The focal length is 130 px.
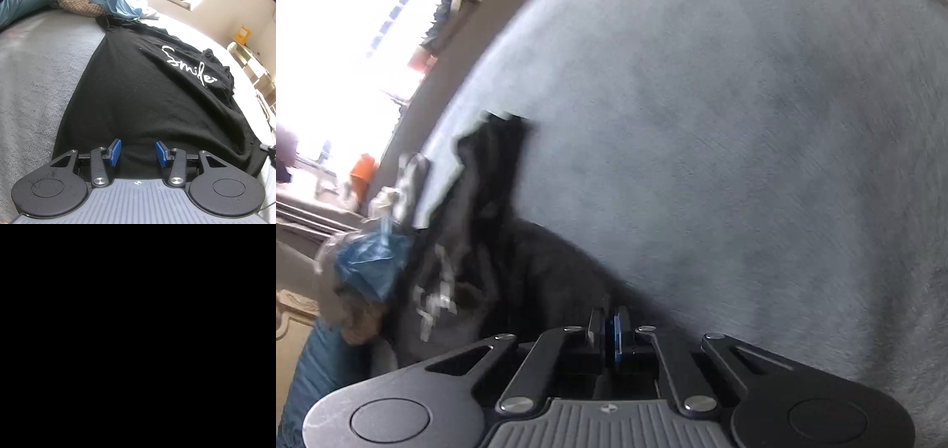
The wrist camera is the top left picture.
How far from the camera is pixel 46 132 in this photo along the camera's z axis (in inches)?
4.78

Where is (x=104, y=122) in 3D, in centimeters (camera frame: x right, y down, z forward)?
(-4.6, 1.2, 15.4)

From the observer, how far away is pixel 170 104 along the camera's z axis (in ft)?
0.666

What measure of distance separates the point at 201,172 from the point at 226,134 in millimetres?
198

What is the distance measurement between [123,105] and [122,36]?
0.219 metres

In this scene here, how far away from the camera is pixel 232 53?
3.100ft

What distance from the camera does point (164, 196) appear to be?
5.0 cm

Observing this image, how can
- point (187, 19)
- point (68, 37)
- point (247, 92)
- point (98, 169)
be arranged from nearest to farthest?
point (98, 169) < point (68, 37) < point (247, 92) < point (187, 19)

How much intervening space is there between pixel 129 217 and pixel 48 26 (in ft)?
1.554

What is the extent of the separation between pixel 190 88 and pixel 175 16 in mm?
1430

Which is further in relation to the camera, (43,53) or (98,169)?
(43,53)

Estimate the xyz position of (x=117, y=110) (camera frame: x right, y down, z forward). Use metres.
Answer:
(-0.032, -0.003, 0.169)

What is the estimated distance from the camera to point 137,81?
0.207 meters

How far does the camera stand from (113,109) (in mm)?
167

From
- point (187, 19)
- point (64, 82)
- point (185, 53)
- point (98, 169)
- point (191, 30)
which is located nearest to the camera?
point (98, 169)

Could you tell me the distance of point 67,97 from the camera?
6.15 inches

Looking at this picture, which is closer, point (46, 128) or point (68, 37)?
point (46, 128)

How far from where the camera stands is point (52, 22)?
26.8cm

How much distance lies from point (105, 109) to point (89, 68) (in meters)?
0.089

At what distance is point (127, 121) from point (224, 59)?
2.261 ft

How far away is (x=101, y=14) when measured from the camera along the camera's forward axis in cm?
34.8

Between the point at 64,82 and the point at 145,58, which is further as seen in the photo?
the point at 145,58

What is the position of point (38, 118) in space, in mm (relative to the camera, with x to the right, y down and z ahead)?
(-133, 7, 124)
